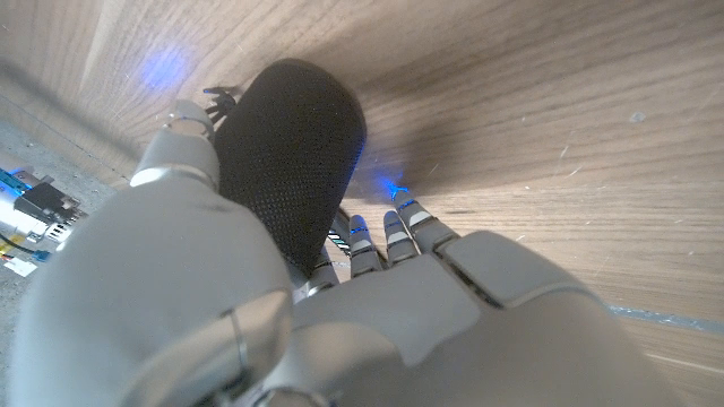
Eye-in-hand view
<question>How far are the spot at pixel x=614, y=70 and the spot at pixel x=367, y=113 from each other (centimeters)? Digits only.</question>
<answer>11.0</answer>
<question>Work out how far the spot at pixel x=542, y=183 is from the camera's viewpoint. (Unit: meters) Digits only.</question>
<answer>0.147</answer>
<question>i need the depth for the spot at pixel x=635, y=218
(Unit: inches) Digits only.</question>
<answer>5.5</answer>
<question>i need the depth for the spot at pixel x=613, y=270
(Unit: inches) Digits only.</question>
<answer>7.1</answer>
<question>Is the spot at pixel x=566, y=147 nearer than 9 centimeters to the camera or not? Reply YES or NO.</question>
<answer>NO</answer>
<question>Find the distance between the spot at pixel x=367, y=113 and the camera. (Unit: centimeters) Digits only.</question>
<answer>15.8</answer>
